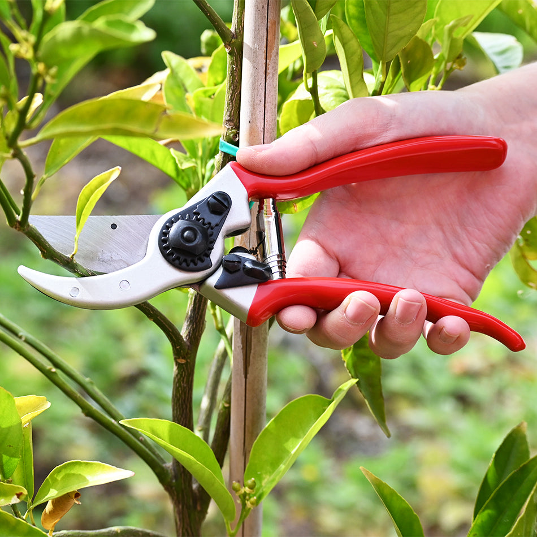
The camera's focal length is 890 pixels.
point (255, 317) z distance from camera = 38cm
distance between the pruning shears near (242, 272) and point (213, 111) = 8cm
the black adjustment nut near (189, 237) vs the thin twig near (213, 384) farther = The thin twig
